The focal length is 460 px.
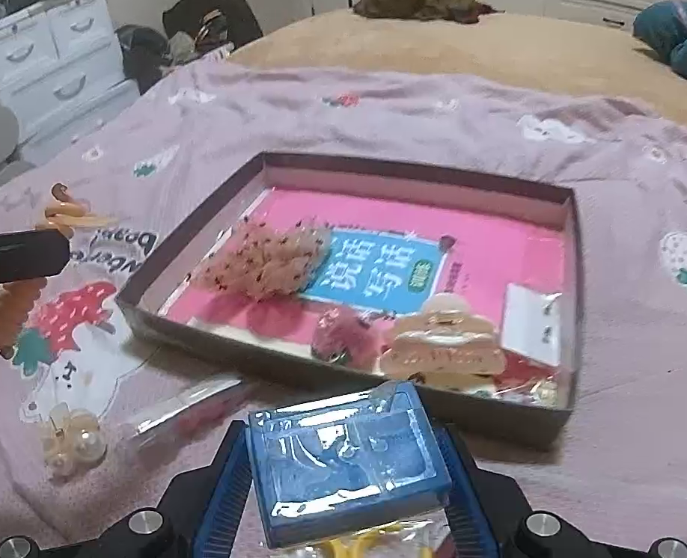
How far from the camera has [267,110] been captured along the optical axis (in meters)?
0.623

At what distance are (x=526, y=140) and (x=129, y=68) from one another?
5.192 feet

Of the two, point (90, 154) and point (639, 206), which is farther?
point (90, 154)

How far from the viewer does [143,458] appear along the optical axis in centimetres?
23.9

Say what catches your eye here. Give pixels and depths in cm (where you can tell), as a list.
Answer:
- strawberry bedspread (685, 354): 24.6 cm
- clear packet (348, 473)

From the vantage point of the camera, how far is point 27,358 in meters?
0.306

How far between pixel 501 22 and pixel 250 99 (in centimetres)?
98.5

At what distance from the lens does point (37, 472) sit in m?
0.230

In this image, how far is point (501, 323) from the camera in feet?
0.920

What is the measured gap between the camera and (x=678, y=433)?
20.7cm

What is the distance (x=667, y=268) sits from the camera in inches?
12.04

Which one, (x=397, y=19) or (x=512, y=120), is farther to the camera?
(x=397, y=19)

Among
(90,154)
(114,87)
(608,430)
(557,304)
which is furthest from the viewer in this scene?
(114,87)

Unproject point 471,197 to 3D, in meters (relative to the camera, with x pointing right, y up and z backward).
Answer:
(0.113, 0.073, -0.394)

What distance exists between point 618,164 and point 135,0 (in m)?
2.259

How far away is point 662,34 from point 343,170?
1.157m

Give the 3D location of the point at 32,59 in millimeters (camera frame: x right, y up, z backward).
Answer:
(-980, 728, -1094)

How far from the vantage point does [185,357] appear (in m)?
0.301
